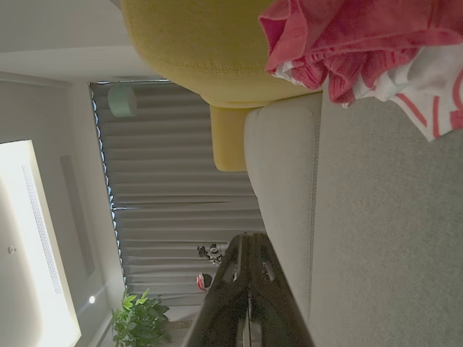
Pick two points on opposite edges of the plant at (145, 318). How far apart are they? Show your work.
Actual span ≈ 69.8 cm
Opposite edges: (115, 342), (163, 305)
Span in the image = √((163 − 115)² + (342 − 305)²) = 61 px
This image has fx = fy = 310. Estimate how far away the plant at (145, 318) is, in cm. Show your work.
Distance = focal length × actual span ÷ span in the image = 310 × 69.8 ÷ 61 = 354.7 cm
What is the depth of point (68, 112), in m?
3.570
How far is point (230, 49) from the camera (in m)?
0.485
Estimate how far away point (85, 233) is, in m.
3.923
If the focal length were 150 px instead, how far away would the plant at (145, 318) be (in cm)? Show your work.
Distance = focal length × actual span ÷ span in the image = 150 × 69.8 ÷ 61 = 171.6 cm
